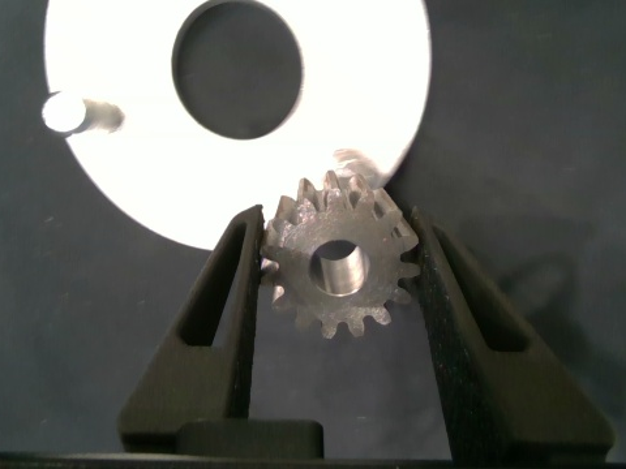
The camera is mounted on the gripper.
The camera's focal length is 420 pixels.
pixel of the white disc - (x=385, y=78)
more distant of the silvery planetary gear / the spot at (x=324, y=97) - The spot at (x=324, y=97).
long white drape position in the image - Can't see any long white drape.
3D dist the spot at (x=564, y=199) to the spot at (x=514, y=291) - 43mm.
